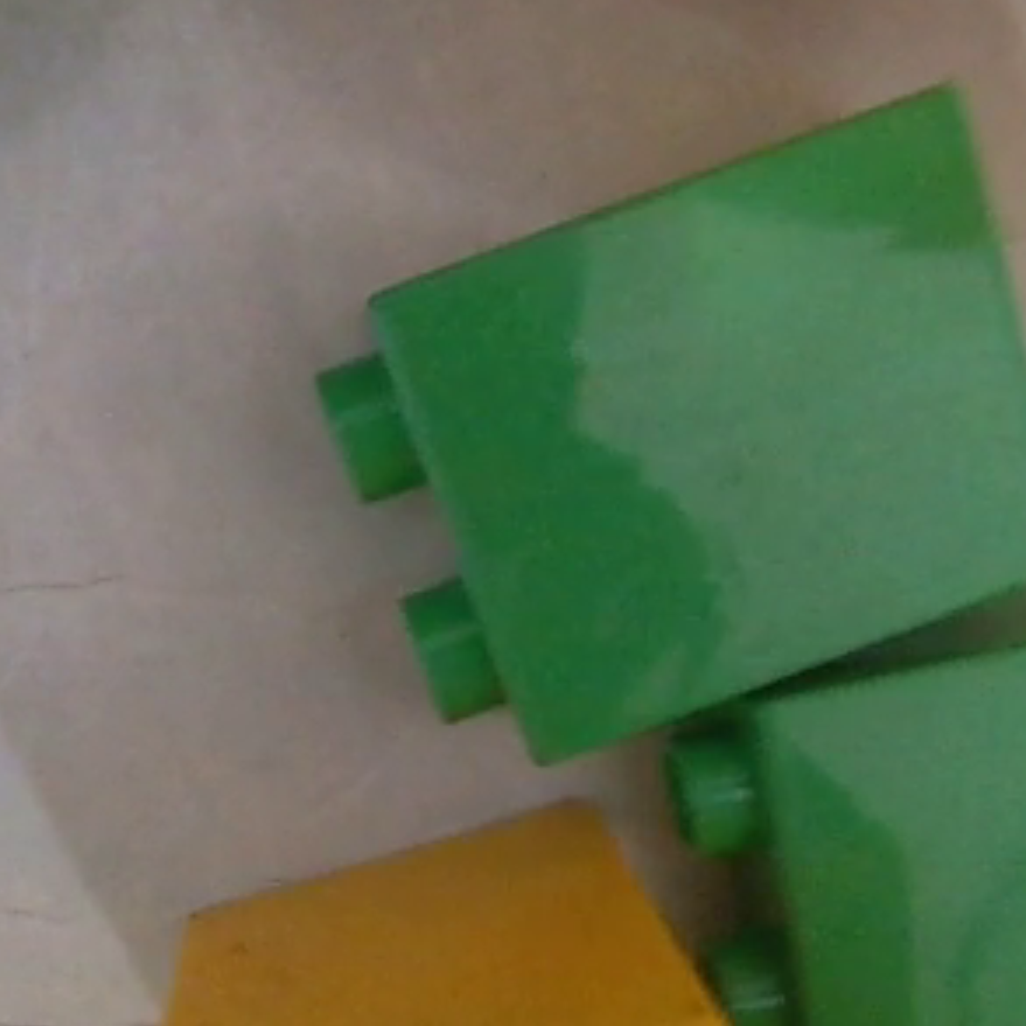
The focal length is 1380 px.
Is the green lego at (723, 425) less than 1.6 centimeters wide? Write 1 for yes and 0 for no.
0

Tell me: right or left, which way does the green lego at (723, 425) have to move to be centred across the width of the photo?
Left

